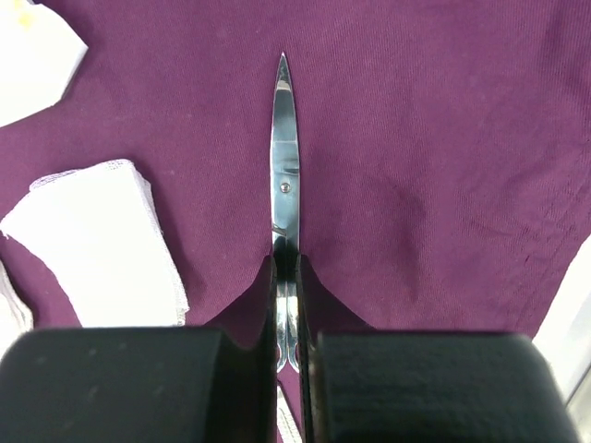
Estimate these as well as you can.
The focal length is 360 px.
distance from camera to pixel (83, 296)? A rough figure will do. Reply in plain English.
Pixel (83, 296) lies at roughly 15 cm from the camera.
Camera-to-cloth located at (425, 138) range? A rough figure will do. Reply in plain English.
From the look of it, the cloth located at (425, 138) is 13 cm from the camera.
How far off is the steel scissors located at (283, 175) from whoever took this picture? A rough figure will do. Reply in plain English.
Looking through the camera, the steel scissors located at (283, 175) are about 14 cm away.
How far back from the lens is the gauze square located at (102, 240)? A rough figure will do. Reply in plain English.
The picture puts the gauze square located at (102, 240) at a depth of 14 cm.
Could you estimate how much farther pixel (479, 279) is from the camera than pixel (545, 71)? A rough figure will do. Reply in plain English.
The depth of pixel (479, 279) exceeds that of pixel (545, 71) by 2 cm.
